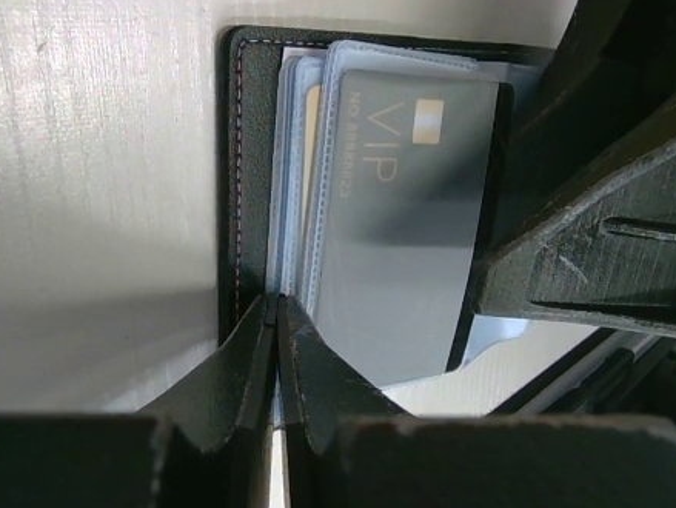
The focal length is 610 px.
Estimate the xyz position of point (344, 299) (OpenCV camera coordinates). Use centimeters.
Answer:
(0.1, 1.1, 15.5)

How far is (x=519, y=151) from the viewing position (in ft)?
0.550

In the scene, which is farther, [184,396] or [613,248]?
[613,248]

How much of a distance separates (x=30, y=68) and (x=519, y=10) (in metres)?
0.165

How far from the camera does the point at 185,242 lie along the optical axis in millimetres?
128

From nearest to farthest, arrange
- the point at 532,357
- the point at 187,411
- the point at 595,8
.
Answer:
the point at 187,411 → the point at 595,8 → the point at 532,357

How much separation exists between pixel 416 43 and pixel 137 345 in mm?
108

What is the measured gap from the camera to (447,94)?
152mm

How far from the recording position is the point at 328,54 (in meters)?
0.133

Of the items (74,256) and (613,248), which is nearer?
(74,256)

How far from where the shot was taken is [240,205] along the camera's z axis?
0.133 m

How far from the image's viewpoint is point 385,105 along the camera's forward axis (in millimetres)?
143

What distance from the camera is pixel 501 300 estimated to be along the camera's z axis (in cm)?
13.8

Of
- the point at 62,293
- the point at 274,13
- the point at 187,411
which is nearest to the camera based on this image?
the point at 187,411

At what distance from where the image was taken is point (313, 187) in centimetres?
13.9

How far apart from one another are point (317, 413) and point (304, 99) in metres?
0.077

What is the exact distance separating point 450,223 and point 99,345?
0.315 feet

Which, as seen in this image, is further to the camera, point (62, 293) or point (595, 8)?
point (595, 8)

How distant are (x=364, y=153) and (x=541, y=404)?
0.221 meters

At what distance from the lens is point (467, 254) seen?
0.576ft

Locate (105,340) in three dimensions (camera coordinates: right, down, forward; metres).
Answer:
(-0.047, 0.018, 0.119)

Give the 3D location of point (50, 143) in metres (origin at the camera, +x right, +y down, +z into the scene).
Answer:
(-0.051, -0.019, 0.101)

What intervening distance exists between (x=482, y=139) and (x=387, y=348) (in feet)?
0.205
